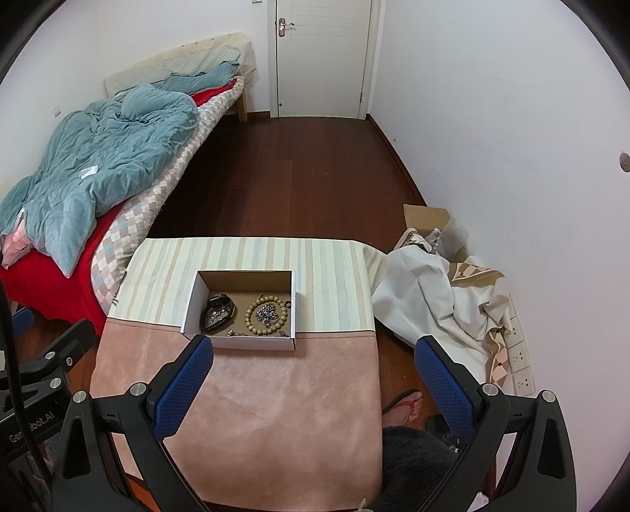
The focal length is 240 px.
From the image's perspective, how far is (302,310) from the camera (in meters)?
0.44

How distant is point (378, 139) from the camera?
1.82 m

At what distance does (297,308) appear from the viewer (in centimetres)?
44.5

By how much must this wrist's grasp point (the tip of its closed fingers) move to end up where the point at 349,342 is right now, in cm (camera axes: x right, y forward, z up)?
(6.1, 28.1, -9.5)

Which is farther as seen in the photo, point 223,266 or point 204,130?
point 204,130

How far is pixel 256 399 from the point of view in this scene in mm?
345

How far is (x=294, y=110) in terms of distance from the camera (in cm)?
199.8

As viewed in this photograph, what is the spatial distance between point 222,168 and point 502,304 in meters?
1.68

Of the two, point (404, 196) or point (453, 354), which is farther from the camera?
point (404, 196)

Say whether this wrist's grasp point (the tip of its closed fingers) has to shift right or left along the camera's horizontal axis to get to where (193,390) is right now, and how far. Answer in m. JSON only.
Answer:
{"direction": "left", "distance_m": 0.049}

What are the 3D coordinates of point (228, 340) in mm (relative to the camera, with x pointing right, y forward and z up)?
(-130, 345, -111)

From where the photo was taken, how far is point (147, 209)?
24.26 inches

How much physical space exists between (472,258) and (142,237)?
1.16 metres

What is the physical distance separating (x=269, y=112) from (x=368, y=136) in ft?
3.25

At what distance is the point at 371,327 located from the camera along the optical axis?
0.43 meters

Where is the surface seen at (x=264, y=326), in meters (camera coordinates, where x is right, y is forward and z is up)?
(-0.086, 0.416, -0.104)

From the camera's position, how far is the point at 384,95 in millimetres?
1566

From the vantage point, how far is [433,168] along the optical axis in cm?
108.5

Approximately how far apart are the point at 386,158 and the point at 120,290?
5.857ft

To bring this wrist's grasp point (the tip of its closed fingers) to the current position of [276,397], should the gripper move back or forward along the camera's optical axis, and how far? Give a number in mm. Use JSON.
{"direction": "forward", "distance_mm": 221}

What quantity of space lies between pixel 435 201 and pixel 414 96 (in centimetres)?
69.3

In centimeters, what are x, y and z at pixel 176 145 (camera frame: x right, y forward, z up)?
(-54.9, 76.8, 48.7)

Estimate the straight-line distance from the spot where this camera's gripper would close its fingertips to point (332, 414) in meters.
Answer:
0.29

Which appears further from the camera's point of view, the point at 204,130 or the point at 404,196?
the point at 404,196

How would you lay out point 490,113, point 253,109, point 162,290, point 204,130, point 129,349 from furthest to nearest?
point 253,109 > point 204,130 > point 490,113 > point 162,290 > point 129,349

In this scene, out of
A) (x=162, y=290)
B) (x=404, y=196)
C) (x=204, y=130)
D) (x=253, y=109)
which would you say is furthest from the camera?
(x=253, y=109)

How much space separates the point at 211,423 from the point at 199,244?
387 mm
